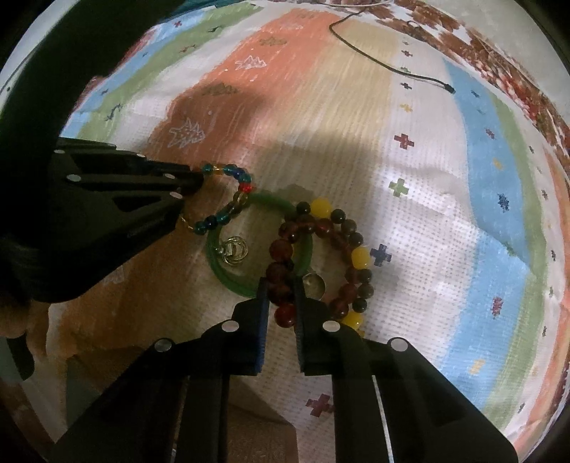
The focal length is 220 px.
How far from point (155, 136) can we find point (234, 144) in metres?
0.087

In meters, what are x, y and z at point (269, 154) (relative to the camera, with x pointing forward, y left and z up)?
(0.167, 0.012, 0.063)

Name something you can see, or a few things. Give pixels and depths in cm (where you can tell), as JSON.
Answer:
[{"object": "round metal pendant", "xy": [314, 284], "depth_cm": 14.0}, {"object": "dark red bead bracelet", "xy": [281, 249]}]

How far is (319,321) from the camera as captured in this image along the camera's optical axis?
85 millimetres

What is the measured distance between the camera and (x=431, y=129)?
17.5 centimetres

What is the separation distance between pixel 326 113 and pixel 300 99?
0.100ft

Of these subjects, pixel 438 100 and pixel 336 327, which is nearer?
pixel 336 327

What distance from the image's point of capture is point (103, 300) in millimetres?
127

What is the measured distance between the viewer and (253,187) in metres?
0.159

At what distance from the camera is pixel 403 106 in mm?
184

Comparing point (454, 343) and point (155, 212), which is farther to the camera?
point (454, 343)

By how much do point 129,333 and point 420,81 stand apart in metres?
0.424

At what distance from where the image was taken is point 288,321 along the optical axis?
0.389ft

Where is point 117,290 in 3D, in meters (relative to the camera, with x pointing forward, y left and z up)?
(0.131, 0.131, -0.045)

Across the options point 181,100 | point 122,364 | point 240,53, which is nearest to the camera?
point 122,364

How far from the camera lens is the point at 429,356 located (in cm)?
11.8

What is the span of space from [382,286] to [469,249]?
9.1cm

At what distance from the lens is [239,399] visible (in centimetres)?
11.7
